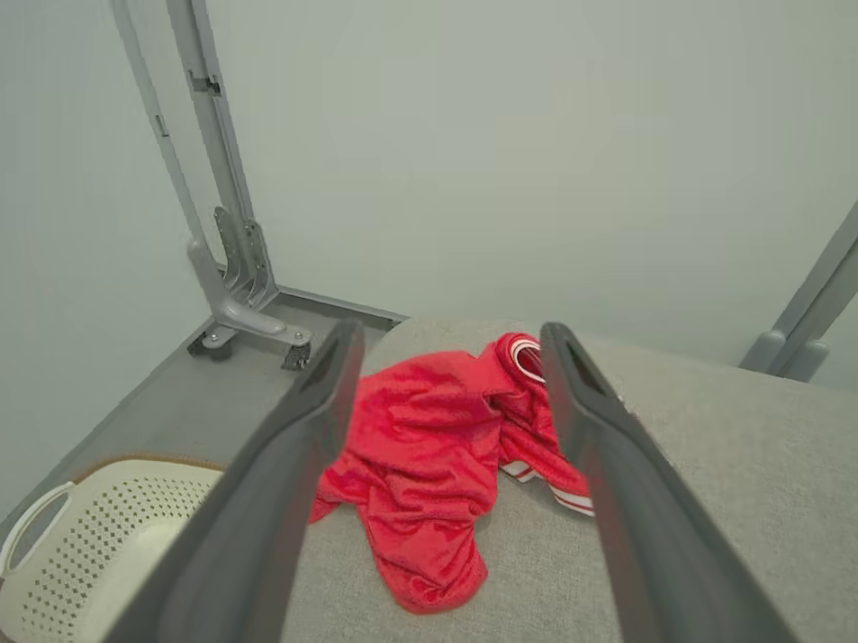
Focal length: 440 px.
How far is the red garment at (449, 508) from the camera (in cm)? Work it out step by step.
Physical size ~ 17.0 cm
Endpoints: (400, 363), (477, 587)
Size in pixels = sqrt((477 - 400)**2 + (587 - 363)**2) = 237 px
Distance from the camera = focal length * physical size / size in pixels = 440 * 17.0 / 237 = 31.6 cm
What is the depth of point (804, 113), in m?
0.52
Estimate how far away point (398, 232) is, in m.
0.81
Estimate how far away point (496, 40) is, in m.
0.58
